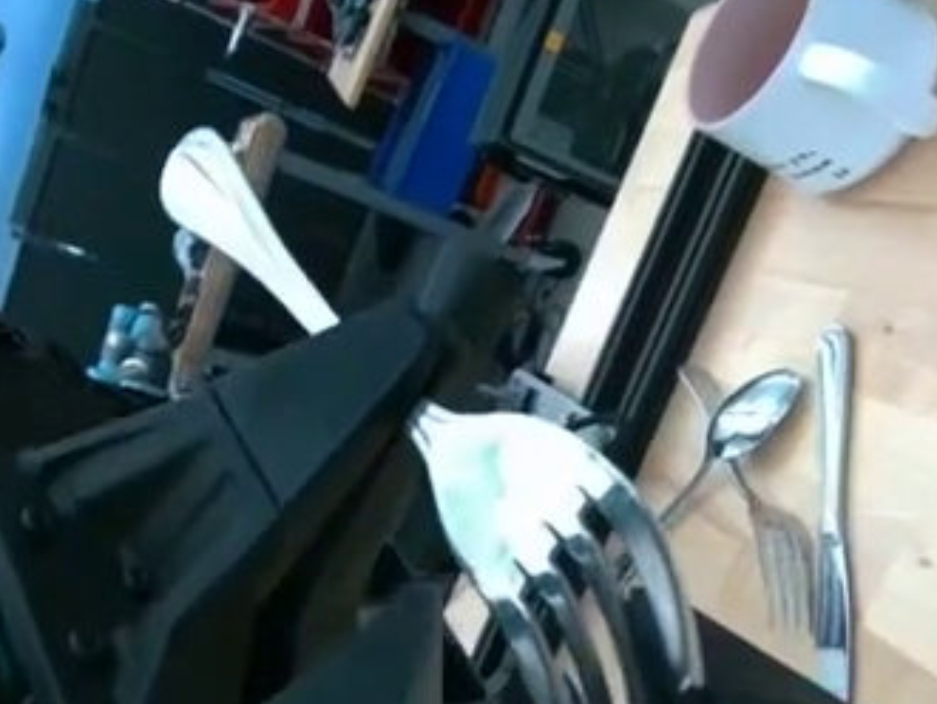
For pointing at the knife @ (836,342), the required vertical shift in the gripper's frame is down.
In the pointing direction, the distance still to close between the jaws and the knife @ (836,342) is 35.0 cm.
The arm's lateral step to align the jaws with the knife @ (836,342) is 18.4 cm to the right.
